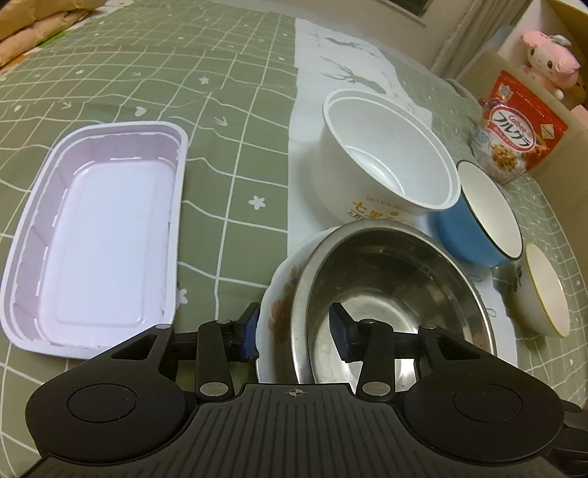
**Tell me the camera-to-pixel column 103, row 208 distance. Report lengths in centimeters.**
16.9 centimetres

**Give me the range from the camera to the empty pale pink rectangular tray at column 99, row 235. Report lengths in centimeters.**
15.9 centimetres

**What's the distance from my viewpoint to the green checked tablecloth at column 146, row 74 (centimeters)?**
27.3 centimetres

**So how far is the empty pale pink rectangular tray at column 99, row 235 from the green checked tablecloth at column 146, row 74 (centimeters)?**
25.2 centimetres

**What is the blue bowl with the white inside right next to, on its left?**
A white bowl

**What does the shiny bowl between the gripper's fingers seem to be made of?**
Metal, probably stainless steel

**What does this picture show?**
A black robot gripper reaches toward a group of bowls on a cloth-covered table, with a tray off to the left and a snack bag and a plush toy in the background.

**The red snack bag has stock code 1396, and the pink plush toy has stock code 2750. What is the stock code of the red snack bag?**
The red snack bag's stock code is 1396.

